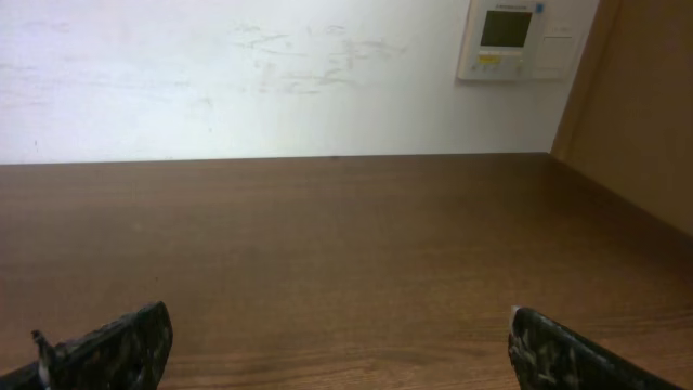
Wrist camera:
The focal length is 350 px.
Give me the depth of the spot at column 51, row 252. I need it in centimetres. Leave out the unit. 37.3
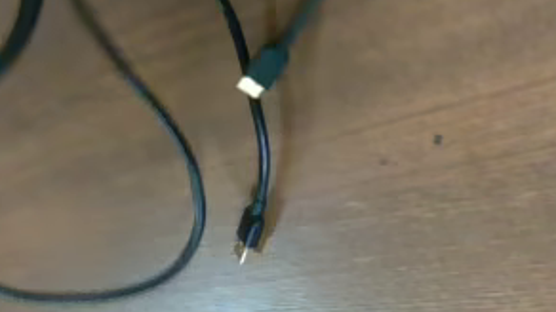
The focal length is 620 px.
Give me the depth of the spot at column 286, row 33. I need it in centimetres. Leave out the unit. 31.3
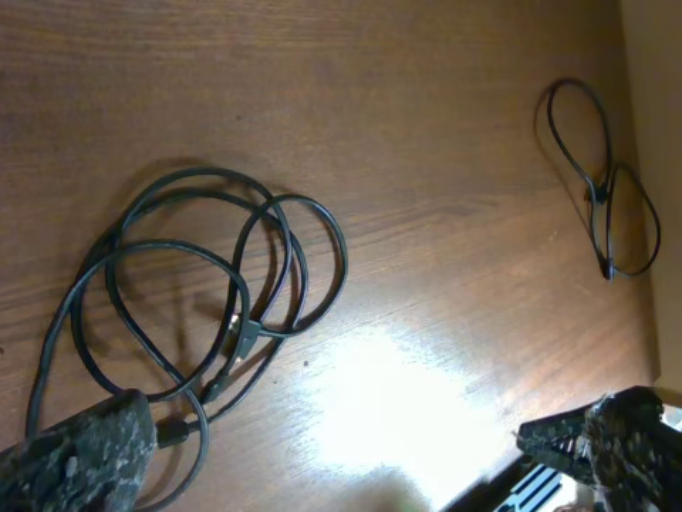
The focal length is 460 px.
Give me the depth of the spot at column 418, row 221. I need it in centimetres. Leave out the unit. 46.8
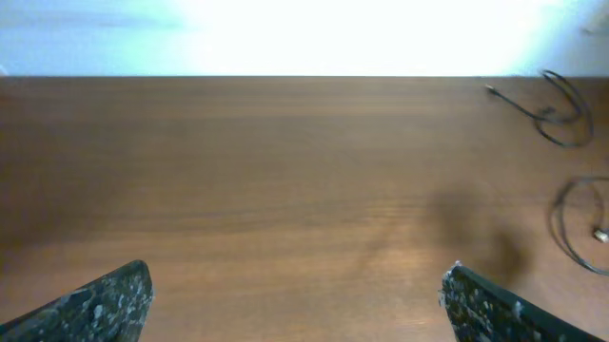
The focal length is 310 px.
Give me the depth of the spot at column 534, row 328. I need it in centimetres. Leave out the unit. 6.3
